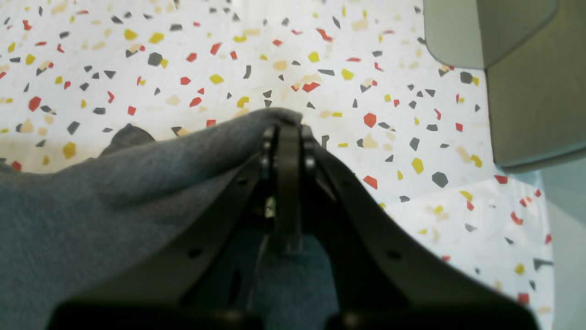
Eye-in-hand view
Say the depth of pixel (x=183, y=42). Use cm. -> Close to 24.3 cm.
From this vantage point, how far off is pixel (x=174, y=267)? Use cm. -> Roughly 5.4 cm from the viewpoint.
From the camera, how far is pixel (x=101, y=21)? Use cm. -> I'd say 24.4 cm.
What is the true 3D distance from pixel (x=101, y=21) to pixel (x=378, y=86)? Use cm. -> I'd say 27.9 cm.
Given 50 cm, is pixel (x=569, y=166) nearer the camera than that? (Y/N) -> Y.
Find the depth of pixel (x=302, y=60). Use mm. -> Approximately 246 mm.
